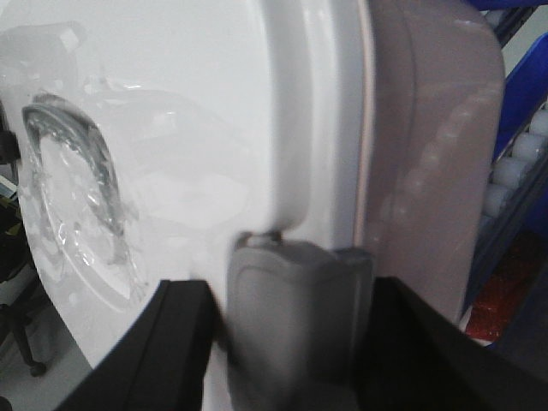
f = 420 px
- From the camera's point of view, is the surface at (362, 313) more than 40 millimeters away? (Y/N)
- Y
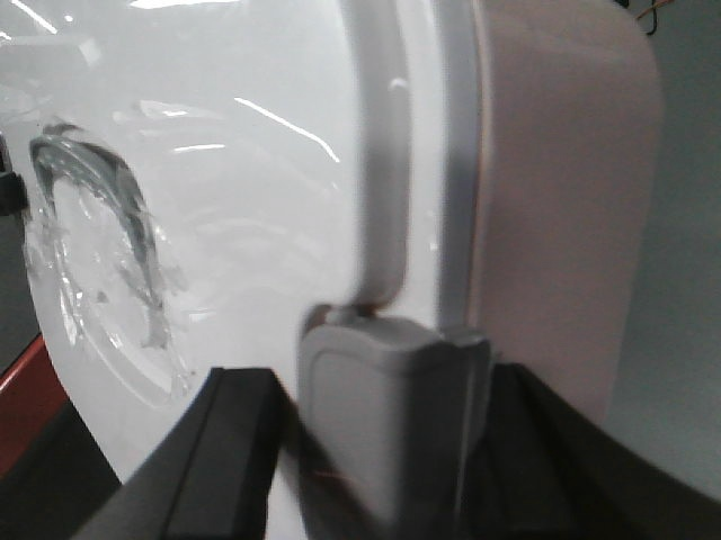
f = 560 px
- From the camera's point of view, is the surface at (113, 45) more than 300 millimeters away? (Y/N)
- N
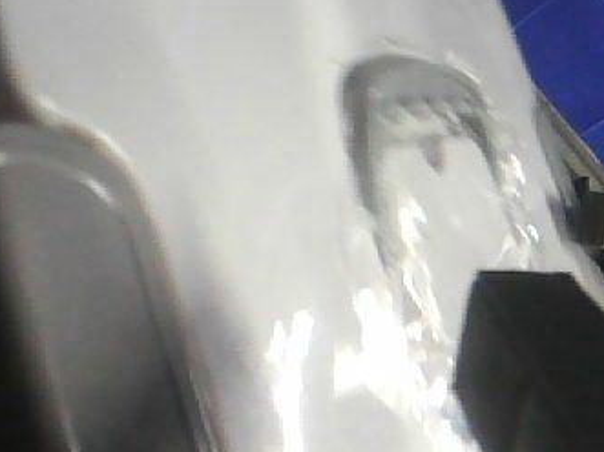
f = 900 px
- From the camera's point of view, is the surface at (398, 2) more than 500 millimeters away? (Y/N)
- N
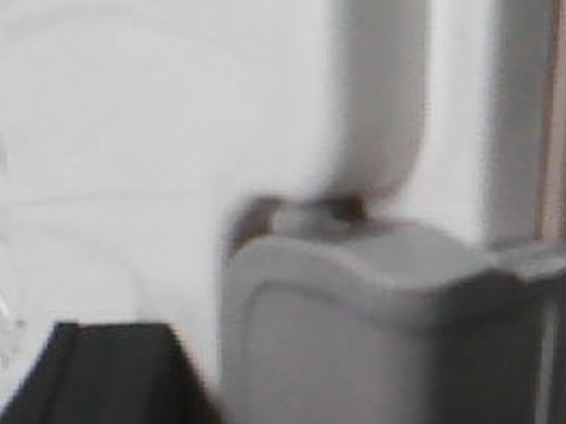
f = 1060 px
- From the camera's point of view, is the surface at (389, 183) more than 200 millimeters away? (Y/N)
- N
